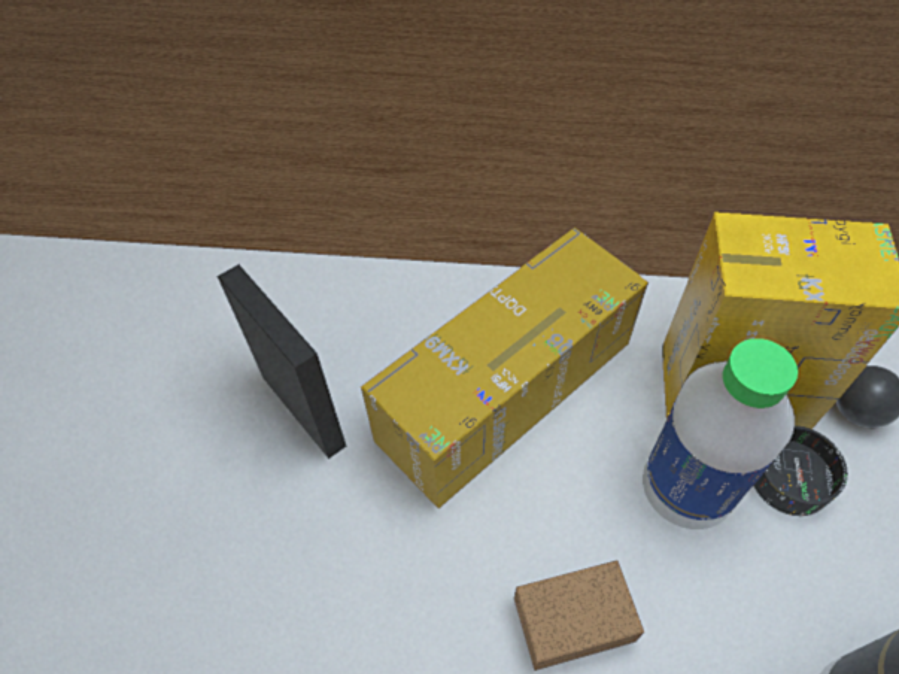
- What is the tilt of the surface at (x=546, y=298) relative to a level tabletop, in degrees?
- 0°.
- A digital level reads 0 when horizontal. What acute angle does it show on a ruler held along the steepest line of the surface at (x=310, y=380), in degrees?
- 90°.
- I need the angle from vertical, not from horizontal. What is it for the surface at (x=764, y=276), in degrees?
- 90°.
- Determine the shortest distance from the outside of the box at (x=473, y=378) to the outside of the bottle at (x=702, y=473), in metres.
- 0.064 m.
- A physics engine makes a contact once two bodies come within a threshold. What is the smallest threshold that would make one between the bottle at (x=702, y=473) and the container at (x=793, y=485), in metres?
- 0.010 m.
